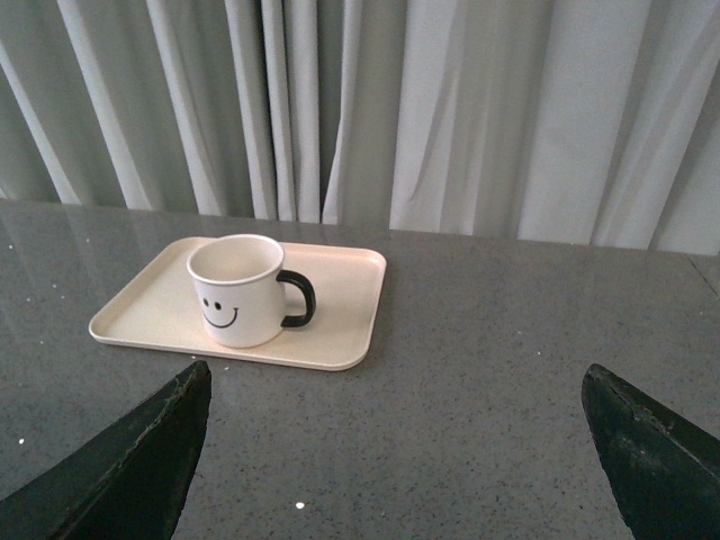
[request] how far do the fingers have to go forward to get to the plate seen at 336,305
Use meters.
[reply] Approximately 0.360 m
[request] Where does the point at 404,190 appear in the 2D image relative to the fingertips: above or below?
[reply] Above
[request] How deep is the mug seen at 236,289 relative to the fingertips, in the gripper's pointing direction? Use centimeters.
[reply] Approximately 27.2 cm
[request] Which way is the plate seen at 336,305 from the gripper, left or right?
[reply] Left
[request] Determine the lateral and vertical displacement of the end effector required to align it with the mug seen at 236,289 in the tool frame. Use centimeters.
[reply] Left 12.2 cm and down 14.7 cm
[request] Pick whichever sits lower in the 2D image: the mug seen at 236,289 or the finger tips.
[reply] The finger tips
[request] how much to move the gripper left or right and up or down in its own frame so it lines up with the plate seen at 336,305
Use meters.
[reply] Left 0.037 m and down 0.223 m
